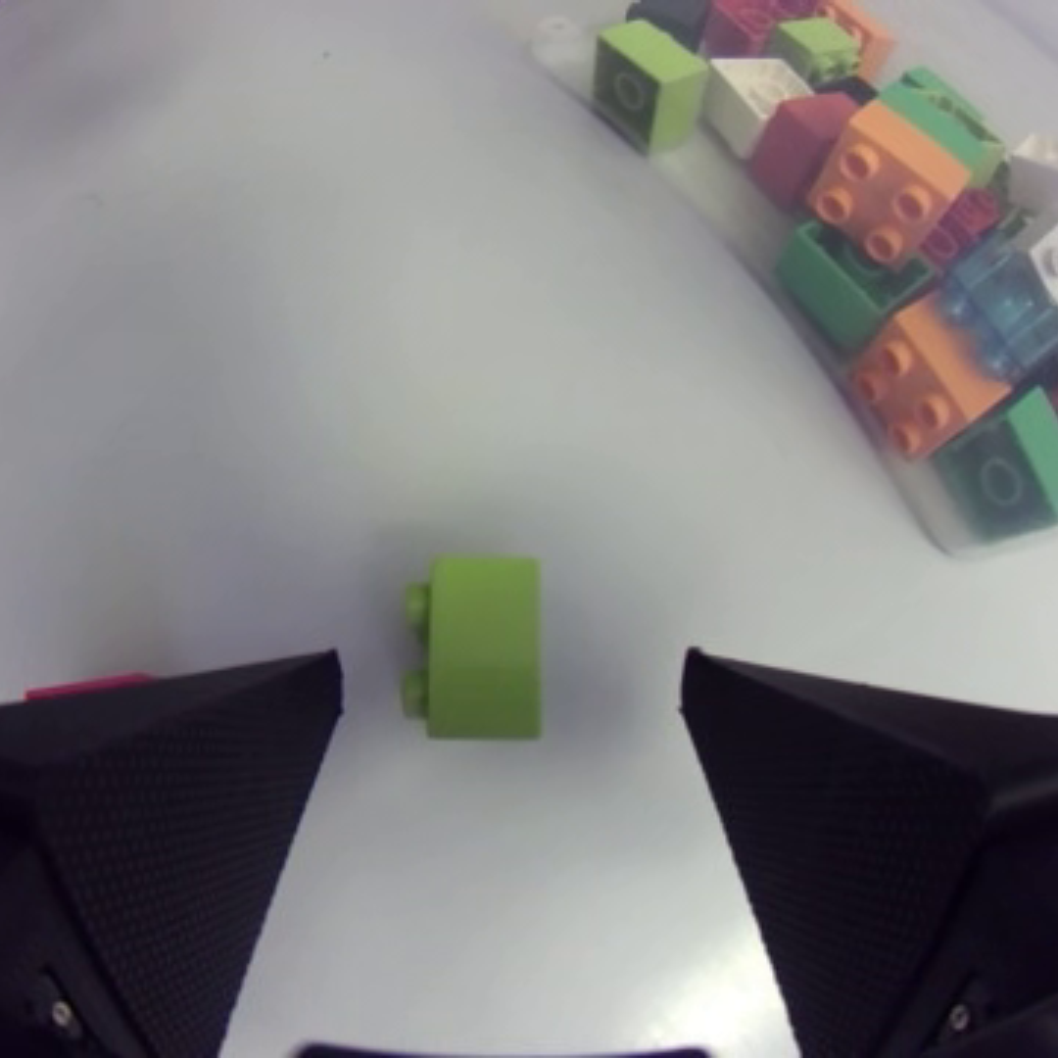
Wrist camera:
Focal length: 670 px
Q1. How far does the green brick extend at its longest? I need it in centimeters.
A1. 3.1 cm

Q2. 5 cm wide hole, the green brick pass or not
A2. yep

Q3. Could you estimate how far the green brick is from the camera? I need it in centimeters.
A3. 11.0 cm

